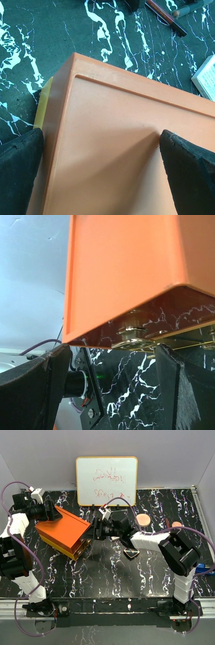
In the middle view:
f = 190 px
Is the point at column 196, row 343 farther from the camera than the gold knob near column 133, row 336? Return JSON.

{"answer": true}

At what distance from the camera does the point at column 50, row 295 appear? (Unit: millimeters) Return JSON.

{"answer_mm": 648}

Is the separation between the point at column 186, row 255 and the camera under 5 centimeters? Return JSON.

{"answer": false}

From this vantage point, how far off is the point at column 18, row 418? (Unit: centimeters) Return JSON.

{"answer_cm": 7.7}

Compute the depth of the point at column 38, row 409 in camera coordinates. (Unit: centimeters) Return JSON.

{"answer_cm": 9.5}

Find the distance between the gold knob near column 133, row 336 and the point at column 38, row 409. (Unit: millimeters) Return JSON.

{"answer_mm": 83}

